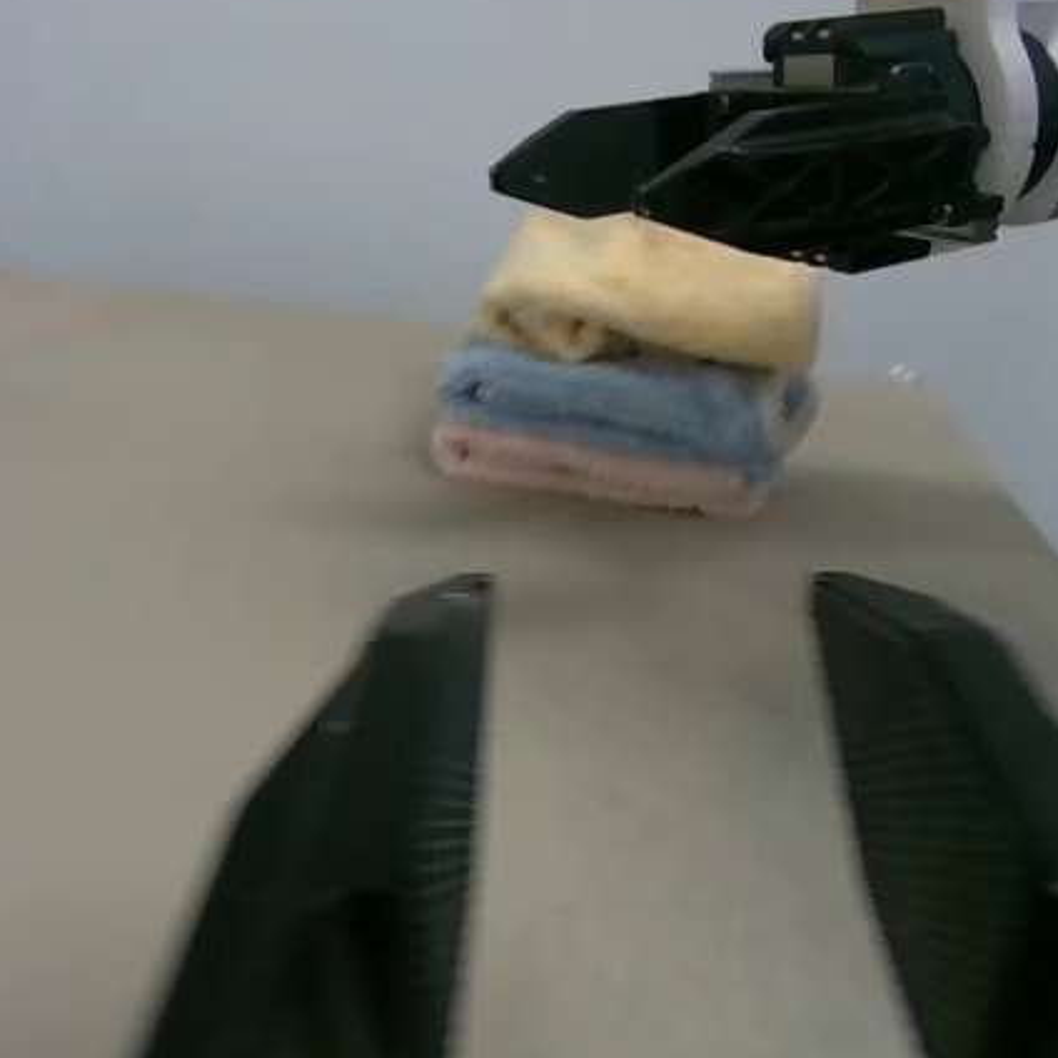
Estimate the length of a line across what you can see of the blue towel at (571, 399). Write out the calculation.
Actual span: about 15.4 cm
Edge pixels: (439, 381), (803, 432)
Span in the image = sqrt((803 - 439)^2 + (432 - 381)^2) = 368 px
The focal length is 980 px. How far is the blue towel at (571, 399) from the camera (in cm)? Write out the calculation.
Distance = focal length * actual span / span in the image = 980 * 15.4 / 368 = 41.0 cm
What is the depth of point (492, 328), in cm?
40.7
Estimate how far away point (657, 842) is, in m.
0.228
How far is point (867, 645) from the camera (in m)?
0.088
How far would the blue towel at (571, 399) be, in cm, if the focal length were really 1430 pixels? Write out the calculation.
Distance = focal length * actual span / span in the image = 1430 * 15.4 / 368 = 59.8 cm
